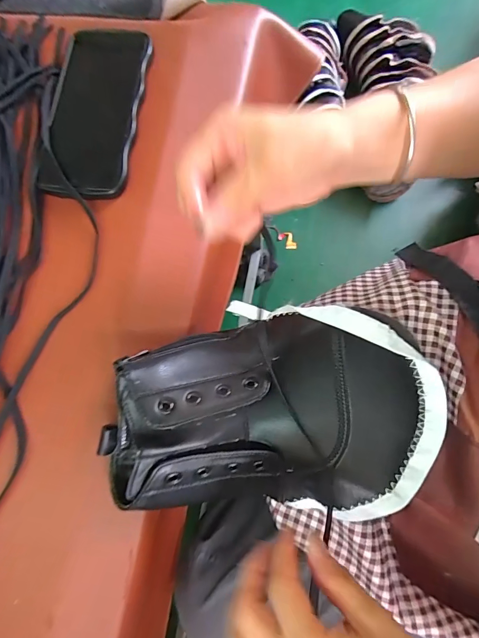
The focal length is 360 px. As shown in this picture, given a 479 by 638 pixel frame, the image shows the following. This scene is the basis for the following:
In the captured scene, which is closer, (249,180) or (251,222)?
(249,180)

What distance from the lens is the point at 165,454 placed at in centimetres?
22.7

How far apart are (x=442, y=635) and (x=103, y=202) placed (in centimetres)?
42.8

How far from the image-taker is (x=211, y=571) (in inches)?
13.22

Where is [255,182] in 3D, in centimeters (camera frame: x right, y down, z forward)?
(0.9, -7.5, 19.6)

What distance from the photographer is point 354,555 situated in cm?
29.0

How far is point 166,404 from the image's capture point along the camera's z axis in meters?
0.235

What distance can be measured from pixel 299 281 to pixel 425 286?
768 mm

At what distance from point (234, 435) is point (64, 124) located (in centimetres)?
30.0

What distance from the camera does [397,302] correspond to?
0.296 m

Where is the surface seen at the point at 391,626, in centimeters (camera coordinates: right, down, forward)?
(7.8, 15.7, 18.2)

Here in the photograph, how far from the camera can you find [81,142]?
313mm

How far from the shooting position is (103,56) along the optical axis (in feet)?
1.076

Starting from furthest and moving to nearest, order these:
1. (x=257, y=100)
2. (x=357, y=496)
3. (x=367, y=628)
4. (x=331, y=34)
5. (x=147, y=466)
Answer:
1. (x=331, y=34)
2. (x=257, y=100)
3. (x=357, y=496)
4. (x=147, y=466)
5. (x=367, y=628)

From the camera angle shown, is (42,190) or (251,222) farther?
(42,190)

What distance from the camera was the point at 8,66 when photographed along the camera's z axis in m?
0.329

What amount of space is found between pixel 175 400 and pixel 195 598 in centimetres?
22.0

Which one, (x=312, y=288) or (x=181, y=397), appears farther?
(x=312, y=288)

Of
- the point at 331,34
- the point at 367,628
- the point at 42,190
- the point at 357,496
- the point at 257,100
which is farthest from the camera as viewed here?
the point at 331,34

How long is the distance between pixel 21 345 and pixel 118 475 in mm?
127

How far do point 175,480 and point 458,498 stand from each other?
0.214 metres

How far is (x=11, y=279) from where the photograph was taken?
29.4cm

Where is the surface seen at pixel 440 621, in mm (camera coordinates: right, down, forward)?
(151, 228, 269)
